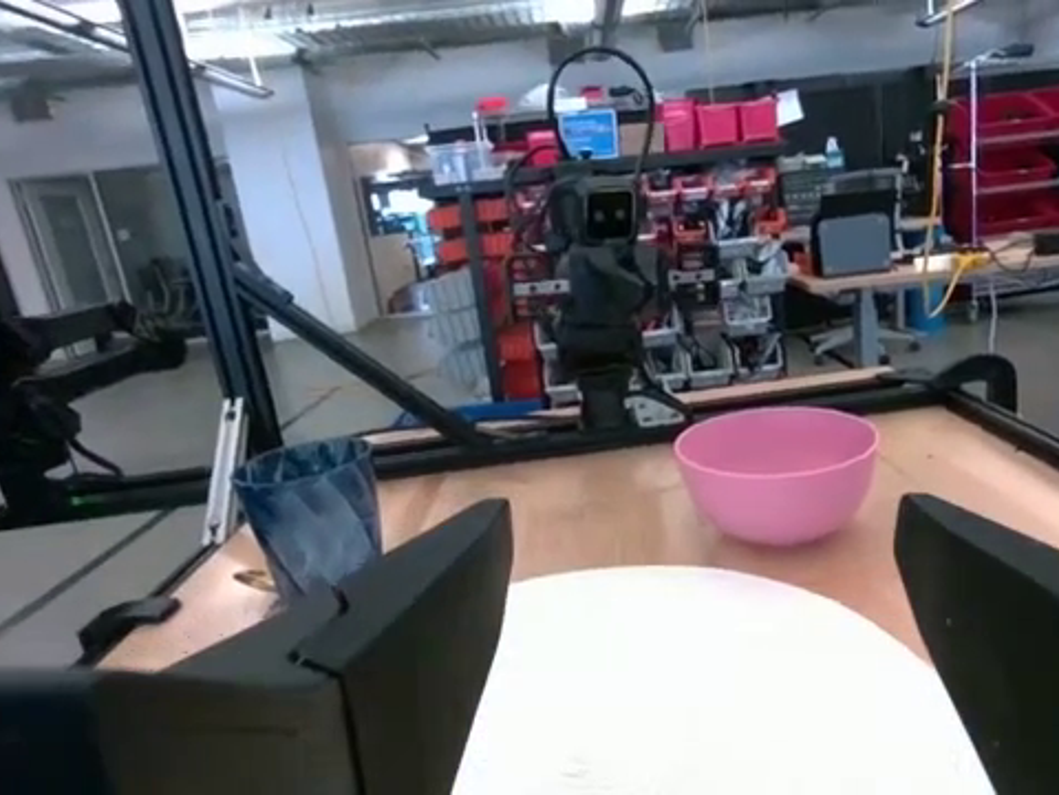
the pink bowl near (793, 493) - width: 5.1 inches
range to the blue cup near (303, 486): 17.6 inches
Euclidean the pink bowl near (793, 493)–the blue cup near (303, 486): 12.3 inches
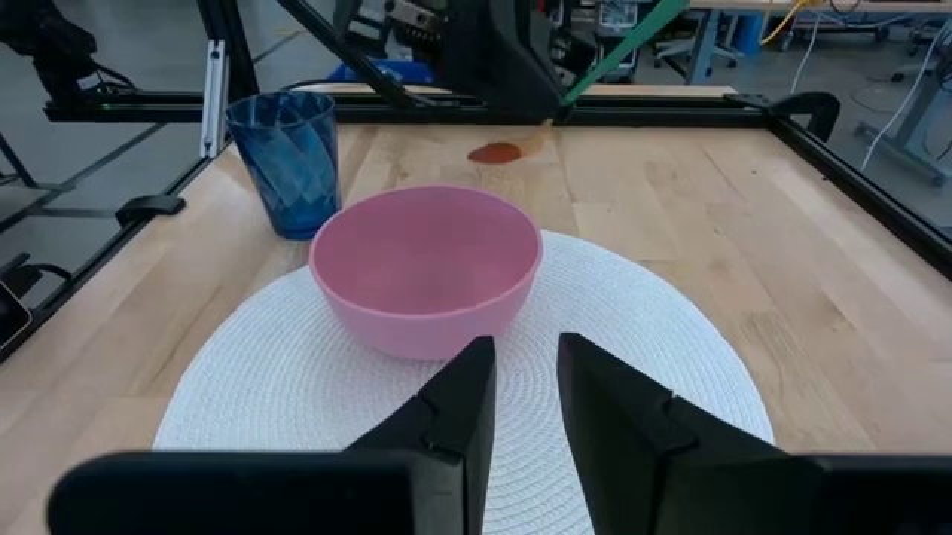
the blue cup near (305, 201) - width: 2.8 inches
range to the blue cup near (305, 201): 16.7 inches
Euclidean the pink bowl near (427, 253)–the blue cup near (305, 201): 4.9 inches
